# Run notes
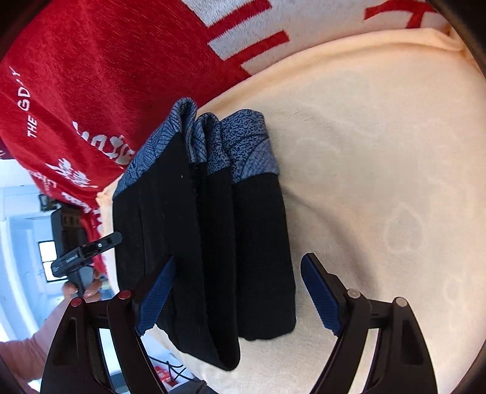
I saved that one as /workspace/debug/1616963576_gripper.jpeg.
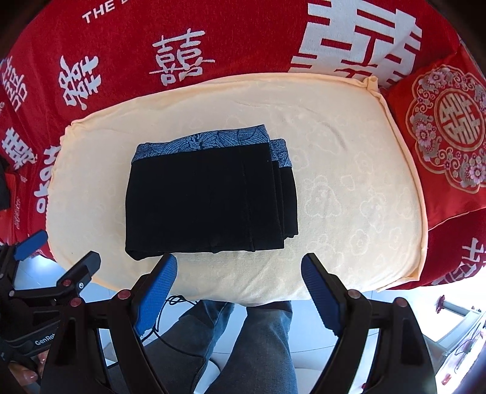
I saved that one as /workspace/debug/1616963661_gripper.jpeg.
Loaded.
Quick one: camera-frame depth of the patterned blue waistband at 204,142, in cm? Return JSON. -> {"result_cm": 28.9}
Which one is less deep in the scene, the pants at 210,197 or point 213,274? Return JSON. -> {"result": "pants at 210,197"}
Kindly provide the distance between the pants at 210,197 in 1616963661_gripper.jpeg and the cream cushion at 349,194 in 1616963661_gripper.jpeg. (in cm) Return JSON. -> {"result_cm": 25.5}
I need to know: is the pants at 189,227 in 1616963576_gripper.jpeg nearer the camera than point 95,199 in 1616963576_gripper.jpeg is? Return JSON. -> {"result": true}
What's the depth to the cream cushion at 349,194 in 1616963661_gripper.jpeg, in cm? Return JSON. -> {"result_cm": 30.9}
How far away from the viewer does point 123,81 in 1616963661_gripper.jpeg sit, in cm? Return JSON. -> {"result_cm": 34.6}
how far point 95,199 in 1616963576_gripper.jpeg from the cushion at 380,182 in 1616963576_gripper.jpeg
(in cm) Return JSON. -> {"result_cm": 88.5}
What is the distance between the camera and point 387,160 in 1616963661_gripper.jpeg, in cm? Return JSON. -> {"result_cm": 31.1}
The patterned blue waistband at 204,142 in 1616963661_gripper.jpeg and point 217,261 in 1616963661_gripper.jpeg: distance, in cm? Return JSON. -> {"result_cm": 21.0}
